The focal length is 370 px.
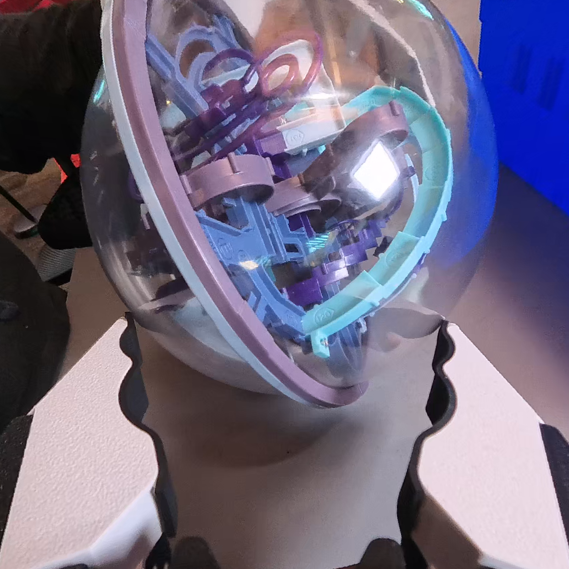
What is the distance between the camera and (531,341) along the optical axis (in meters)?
0.183

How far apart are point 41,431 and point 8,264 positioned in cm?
25.4

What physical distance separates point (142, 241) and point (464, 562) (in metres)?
0.107

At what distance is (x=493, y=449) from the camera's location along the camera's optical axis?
0.234 ft

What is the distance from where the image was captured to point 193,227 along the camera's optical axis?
89 mm

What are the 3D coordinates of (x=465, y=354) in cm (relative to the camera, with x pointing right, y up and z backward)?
(5.2, -2.1, -10.3)

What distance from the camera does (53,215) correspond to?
37.4cm

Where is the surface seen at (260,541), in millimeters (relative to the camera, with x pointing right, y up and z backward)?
(-11, -120, -154)

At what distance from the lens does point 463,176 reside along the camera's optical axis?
0.113 metres

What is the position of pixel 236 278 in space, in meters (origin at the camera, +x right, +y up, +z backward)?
(-0.013, 0.000, -0.100)

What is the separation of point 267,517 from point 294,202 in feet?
0.473

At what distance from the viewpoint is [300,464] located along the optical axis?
173 mm

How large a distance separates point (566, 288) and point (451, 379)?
0.151 meters

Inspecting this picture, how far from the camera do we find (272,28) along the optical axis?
11.7 cm

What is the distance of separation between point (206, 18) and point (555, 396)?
19.8 centimetres

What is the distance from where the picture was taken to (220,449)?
190 mm

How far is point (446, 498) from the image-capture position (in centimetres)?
6.1

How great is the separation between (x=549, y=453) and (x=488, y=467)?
0.015 meters
